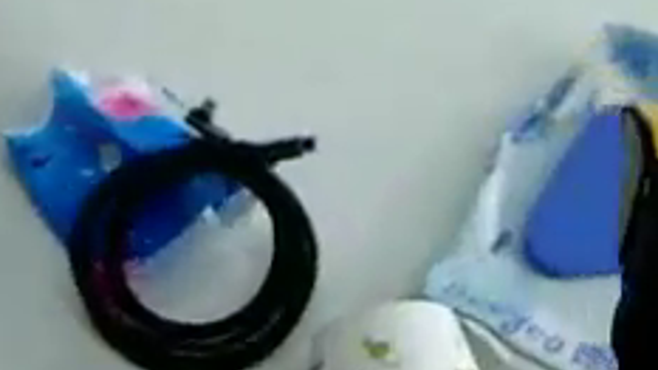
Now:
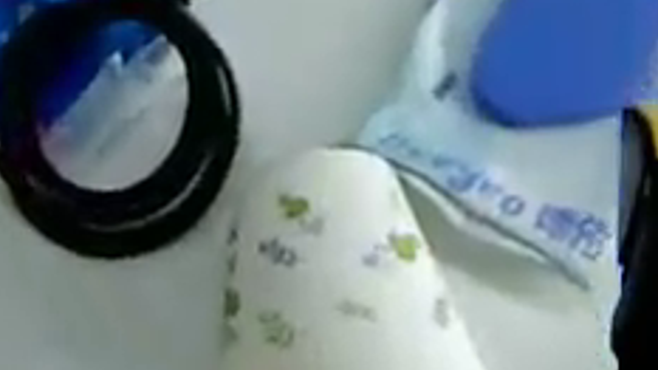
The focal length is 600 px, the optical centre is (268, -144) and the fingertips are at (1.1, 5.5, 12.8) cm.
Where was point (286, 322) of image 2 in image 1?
out of view
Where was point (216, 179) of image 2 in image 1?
[291, 318]
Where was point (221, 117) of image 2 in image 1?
[302, 267]
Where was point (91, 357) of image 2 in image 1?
out of view
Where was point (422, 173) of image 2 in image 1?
[479, 319]
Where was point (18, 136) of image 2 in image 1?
[103, 270]
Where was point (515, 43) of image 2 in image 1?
[565, 204]
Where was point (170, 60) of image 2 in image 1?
[256, 214]
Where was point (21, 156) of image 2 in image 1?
[106, 289]
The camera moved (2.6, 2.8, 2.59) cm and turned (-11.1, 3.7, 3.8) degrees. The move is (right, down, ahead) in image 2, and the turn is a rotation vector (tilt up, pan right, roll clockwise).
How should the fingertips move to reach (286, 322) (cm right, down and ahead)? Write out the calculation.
Match in image 1: out of view, so can't triangulate
Estimated depth ≈ 10.6 cm
Right of the camera ≈ 0.4 cm
Down from the camera ≈ 10.6 cm
Offset = (right, down, depth) − fingertips = (0.4, 10.6, 10.6) − (1.1, 5.5, 12.8) = (-0.7, 5.1, -2.2) cm
Between the fingers? no
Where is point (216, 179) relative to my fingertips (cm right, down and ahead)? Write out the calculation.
Match in image 1: (291, 318)
Lens distortion: too large to triangulate
Estimated depth ≈ 19.0 cm
Right of the camera ≈ -1.9 cm
Down from the camera ≈ 11.5 cm
Offset = (right, down, depth) − fingertips = (-1.9, 11.5, 19.0) − (1.1, 5.5, 12.8) = (-3.0, 6.0, 6.2) cm
Between the fingers? no
